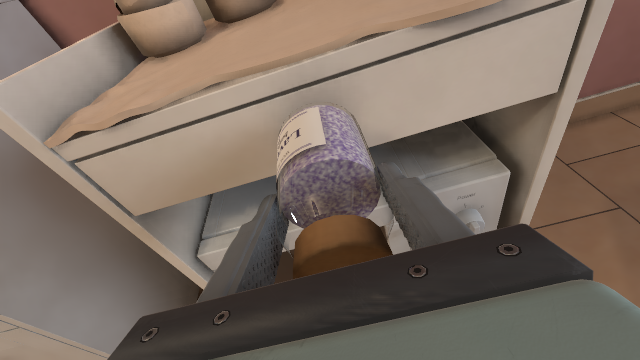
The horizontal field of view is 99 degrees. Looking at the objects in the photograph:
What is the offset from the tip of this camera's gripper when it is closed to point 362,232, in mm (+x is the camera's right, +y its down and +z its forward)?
(12, 14, -61)

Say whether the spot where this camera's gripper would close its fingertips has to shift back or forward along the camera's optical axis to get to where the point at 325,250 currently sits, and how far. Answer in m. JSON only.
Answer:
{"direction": "back", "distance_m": 0.066}

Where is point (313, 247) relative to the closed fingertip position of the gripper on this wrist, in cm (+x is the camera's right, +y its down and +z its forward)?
(-1.0, 2.0, -6.3)

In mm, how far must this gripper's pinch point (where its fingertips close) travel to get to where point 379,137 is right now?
116

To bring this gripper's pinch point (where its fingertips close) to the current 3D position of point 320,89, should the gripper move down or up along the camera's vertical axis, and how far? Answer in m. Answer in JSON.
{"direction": "up", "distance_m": 0.088}

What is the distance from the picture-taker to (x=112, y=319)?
2.134ft

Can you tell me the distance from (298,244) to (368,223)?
0.036 m

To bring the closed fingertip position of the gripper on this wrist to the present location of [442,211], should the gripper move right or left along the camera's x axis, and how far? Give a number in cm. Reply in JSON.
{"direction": "right", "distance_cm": 3.9}

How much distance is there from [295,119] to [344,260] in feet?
0.355

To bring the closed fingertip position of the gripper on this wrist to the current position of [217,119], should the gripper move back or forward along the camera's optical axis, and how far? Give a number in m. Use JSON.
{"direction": "forward", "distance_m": 0.058}

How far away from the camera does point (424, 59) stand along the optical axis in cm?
22.8

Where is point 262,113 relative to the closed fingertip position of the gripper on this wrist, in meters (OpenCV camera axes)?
(-0.059, -0.069, 0.059)

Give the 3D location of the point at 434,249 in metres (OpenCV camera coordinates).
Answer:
(0.029, 0.018, 0.070)

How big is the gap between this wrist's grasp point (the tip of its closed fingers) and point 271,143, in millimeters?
107

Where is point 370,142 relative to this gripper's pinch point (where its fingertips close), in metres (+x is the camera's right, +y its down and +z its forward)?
(0.044, -0.048, 0.092)

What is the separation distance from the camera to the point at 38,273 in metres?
0.534

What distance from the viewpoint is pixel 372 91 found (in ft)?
0.792

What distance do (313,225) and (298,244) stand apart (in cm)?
1.2

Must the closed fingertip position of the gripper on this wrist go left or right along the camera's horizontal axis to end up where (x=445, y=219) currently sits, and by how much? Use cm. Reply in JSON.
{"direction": "right", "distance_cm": 3.8}

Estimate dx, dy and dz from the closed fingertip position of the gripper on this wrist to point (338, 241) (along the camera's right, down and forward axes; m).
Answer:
(0.000, 0.017, -0.067)
